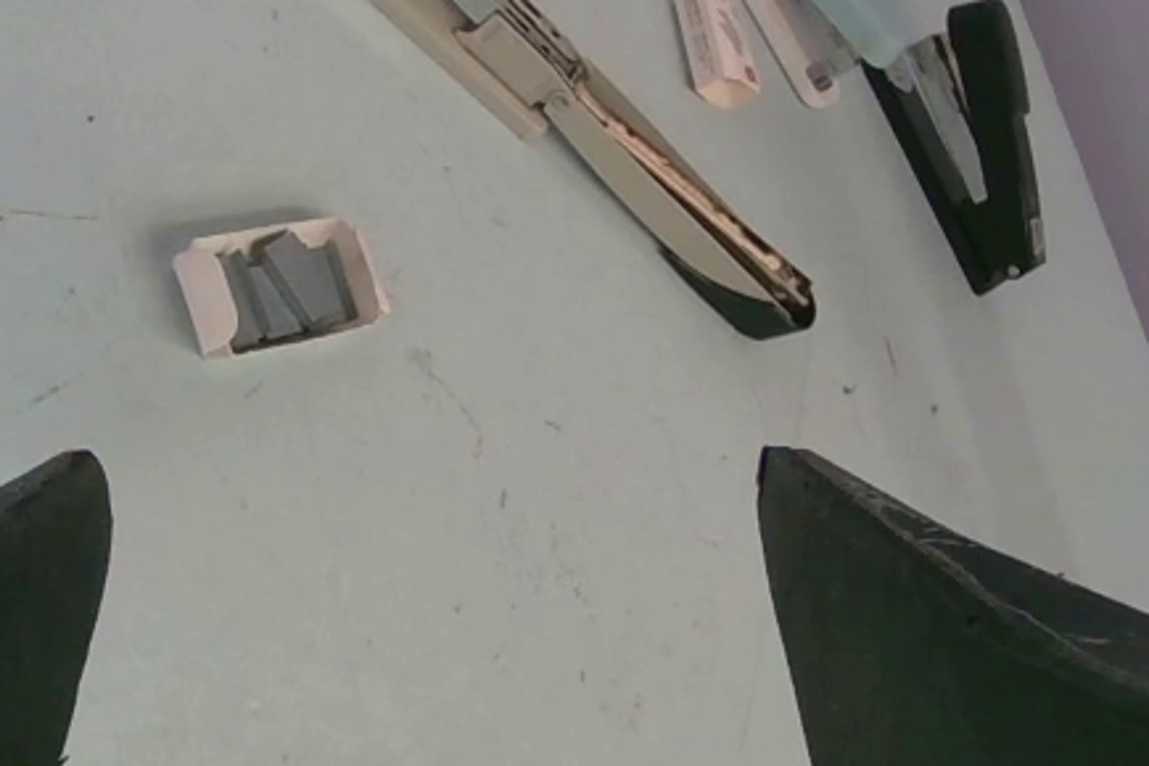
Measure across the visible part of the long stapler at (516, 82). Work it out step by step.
True size ≈ 3.7 cm
Edge pixels: (490, 109), (561, 38)
Size in pixels = sqrt((561 - 490)^2 + (109 - 38)^2) = 100 px
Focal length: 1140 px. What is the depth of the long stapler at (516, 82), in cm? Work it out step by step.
Distance = focal length * true size / size in pixels = 1140 * 3.7 / 100 = 42.2 cm
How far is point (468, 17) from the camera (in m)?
0.41
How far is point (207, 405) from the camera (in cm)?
31.8
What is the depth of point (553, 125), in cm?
44.7
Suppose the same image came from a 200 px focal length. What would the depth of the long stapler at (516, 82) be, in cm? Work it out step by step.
Distance = focal length * true size / size in pixels = 200 * 3.7 / 100 = 7.4 cm
